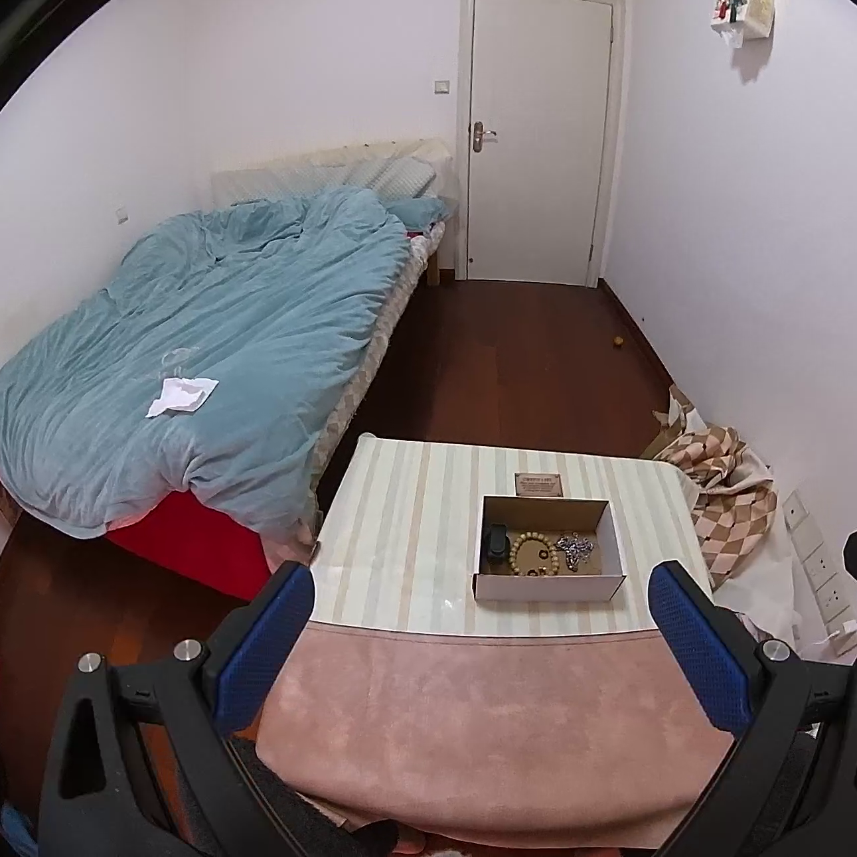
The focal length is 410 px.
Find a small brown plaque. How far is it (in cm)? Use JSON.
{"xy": [529, 484], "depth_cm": 64.5}
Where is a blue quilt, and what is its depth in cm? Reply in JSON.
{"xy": [263, 298], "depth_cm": 88.8}
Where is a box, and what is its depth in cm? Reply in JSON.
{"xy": [551, 516], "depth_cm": 55.6}
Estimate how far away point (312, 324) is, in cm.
76.7
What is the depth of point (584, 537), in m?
0.57
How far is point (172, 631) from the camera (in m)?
0.78
